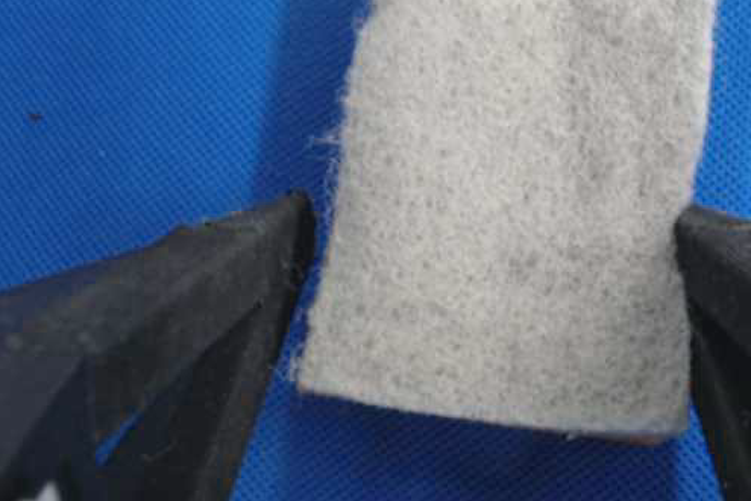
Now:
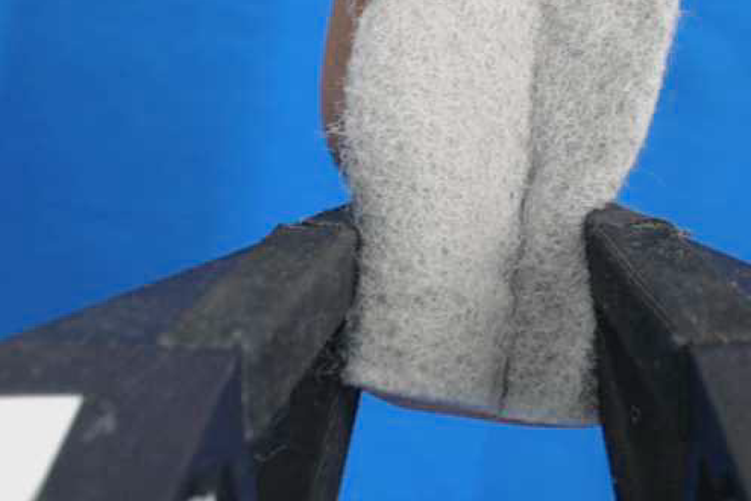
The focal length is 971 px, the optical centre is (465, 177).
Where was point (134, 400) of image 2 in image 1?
on the gripper
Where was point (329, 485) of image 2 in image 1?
on the gripper
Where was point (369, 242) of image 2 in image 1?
moved
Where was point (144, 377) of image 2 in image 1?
on the gripper
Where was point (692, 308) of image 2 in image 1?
on the gripper
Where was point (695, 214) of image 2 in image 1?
out of view
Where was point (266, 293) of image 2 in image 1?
on the gripper
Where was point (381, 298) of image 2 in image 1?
moved
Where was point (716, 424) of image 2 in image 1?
on the gripper
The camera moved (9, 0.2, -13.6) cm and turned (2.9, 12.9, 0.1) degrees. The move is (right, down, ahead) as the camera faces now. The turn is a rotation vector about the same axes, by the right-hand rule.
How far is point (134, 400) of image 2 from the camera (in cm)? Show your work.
Match in image 1: it moves with the camera, so can't triangulate
Depth ≈ 8.5 cm
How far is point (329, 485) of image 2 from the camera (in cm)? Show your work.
Match in image 1: it moves with the camera, so can't triangulate
Depth ≈ 13.2 cm
